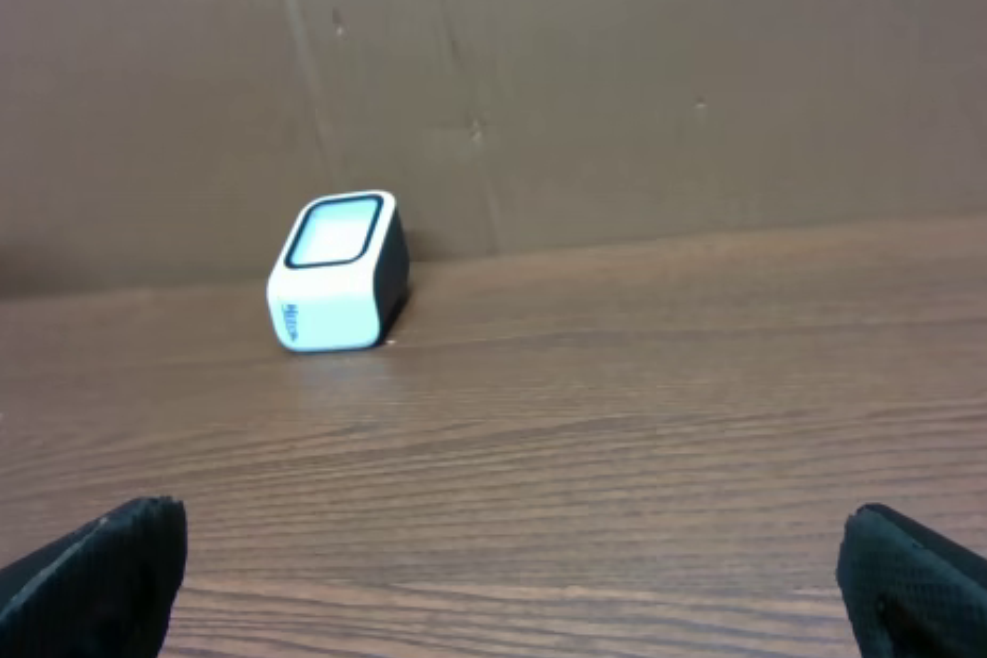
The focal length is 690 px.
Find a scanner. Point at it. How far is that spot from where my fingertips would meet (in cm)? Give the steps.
Where the fingertips would meet: pixel (512, 538), depth: about 9.5 cm
Scanner: pixel (340, 273), depth: about 52.5 cm
Forward = object depth - fingertip depth = 52.5 - 9.5 = 43.0 cm
Right of the fingertips: about -13.2 cm
Down from the fingertips: about -4.3 cm
Total distance = sqrt(forward^2 + right^2 + down^2) = sqrt(43.0^2 + (-13.2)^2 + (-4.3)^2) = 45.2 cm
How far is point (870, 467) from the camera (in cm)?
33.5
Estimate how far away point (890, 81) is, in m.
0.530
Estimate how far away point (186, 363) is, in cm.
57.4
